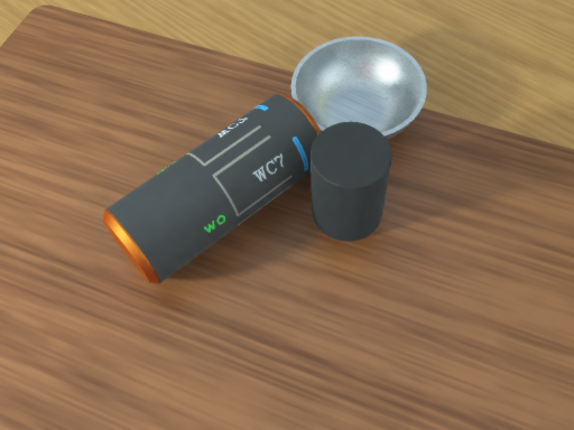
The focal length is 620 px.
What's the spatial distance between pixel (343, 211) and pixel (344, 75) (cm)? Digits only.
13.2
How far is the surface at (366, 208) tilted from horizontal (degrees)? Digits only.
90
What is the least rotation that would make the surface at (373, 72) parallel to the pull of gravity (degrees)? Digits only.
43
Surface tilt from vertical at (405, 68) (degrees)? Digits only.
22
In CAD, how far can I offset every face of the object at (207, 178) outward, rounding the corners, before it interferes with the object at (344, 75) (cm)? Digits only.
0.4
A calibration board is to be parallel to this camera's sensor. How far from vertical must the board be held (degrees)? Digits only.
60
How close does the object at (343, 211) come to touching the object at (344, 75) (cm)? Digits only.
1.2
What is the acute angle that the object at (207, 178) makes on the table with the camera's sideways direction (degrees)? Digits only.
40
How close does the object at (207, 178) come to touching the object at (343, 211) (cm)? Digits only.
0.5
